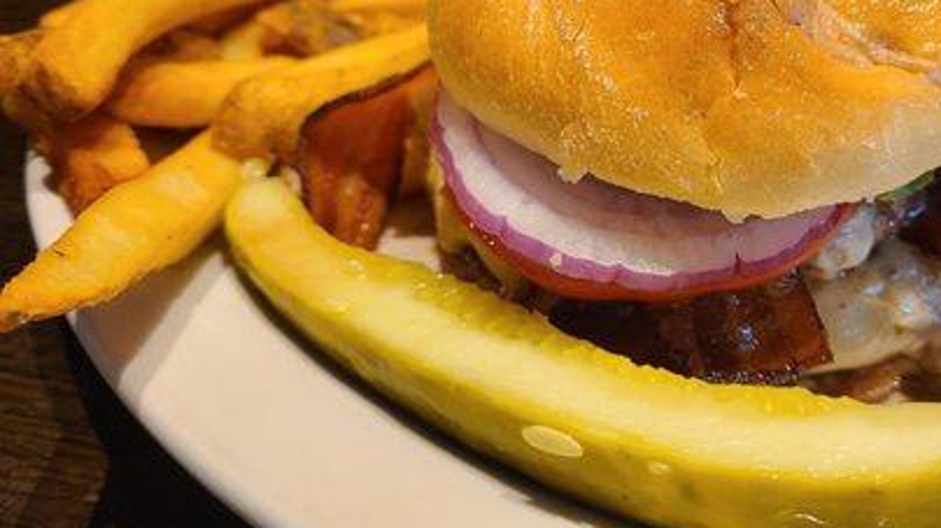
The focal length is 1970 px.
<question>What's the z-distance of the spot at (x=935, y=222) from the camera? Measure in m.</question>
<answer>0.366 m</answer>
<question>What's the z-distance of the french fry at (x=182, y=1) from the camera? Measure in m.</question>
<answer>0.389 m</answer>
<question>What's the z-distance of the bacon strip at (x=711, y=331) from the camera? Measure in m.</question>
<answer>0.345 m</answer>
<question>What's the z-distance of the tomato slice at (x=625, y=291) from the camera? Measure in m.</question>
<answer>0.335 m</answer>
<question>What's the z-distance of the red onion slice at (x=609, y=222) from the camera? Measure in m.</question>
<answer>0.339 m</answer>
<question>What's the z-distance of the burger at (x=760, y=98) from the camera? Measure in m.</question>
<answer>0.329 m</answer>
